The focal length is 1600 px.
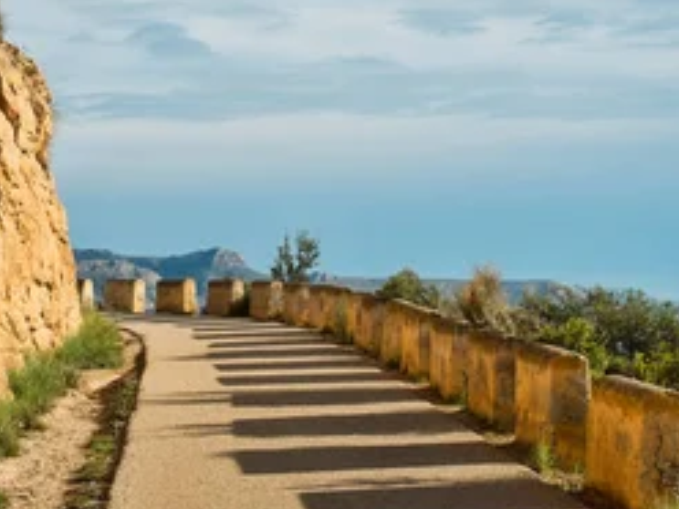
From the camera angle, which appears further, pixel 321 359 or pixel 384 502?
pixel 321 359

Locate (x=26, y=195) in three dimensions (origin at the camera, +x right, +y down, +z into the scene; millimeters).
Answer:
(-5172, -970, 26295)

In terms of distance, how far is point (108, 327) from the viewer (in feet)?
109

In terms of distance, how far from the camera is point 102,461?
55.2 ft

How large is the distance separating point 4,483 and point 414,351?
10.1 metres

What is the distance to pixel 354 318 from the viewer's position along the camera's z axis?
105ft

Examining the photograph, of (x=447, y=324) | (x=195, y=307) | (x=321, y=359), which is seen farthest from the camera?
(x=195, y=307)

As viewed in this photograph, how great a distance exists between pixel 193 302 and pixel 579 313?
52.0ft

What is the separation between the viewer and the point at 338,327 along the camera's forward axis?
112ft

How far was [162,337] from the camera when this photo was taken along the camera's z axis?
34412mm

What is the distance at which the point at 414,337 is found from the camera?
2443cm

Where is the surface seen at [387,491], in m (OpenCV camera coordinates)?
(0.40, 2.01, 13.71)

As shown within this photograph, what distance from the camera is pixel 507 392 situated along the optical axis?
58.0 feet

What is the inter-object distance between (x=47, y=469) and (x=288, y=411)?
4.34 meters

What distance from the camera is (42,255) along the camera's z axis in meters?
26.6

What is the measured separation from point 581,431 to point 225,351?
1619 cm

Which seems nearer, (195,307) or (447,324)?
(447,324)

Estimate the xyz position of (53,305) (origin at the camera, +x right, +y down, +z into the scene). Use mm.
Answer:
(-4995, 883, 27903)

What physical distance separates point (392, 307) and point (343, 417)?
26.9ft

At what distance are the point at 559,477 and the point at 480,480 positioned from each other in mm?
711

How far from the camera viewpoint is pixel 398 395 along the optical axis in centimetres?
2155

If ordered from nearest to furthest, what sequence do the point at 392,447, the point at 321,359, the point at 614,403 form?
the point at 614,403 → the point at 392,447 → the point at 321,359
